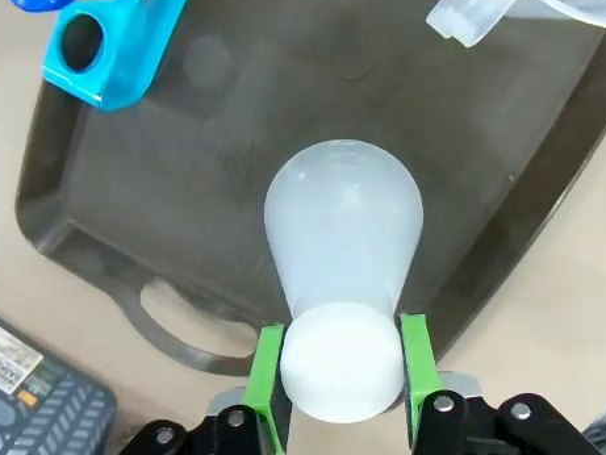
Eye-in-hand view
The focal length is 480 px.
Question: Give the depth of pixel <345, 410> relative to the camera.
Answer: Maybe 129 mm.

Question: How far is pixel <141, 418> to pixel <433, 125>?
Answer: I'd say 338 mm.

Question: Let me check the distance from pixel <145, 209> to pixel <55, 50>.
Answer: Close to 122 mm.

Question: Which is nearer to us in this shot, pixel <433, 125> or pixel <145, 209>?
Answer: Closer: pixel <433, 125>

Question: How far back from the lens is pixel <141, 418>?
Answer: 384 mm from the camera.

